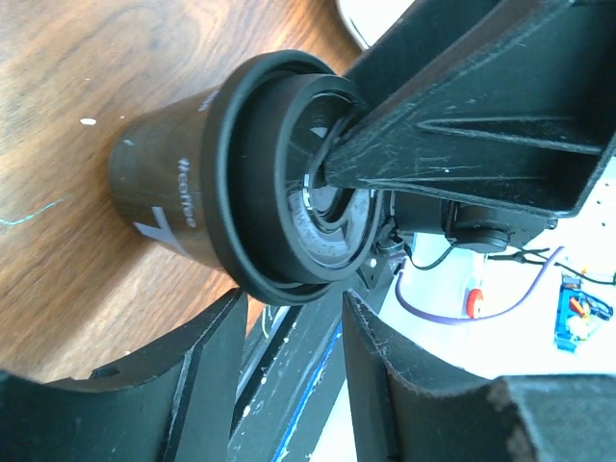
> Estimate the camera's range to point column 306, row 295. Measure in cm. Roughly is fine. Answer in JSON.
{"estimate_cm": 14}
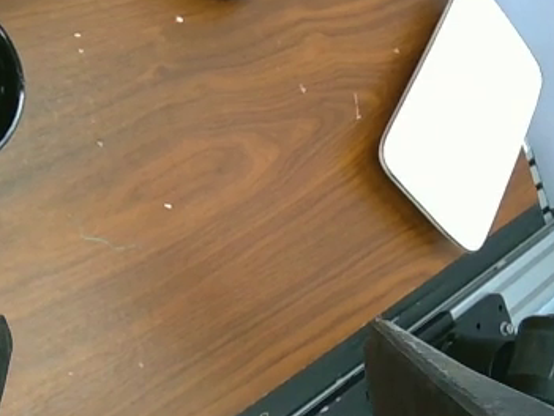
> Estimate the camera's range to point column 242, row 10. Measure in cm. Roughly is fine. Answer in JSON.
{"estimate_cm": 49}
